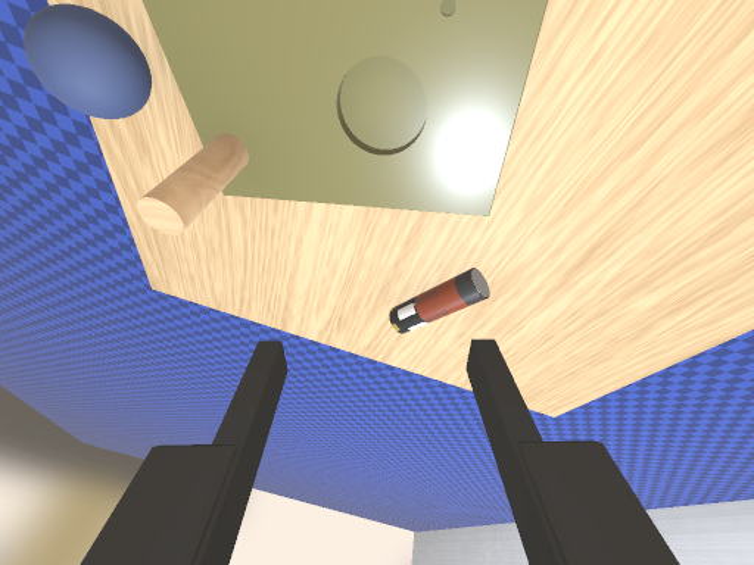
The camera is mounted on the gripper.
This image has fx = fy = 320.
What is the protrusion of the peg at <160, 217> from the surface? 58 millimetres.
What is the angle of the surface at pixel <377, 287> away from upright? 90°.
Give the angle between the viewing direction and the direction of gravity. 48°.
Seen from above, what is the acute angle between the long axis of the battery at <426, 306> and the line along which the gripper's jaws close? 46°.
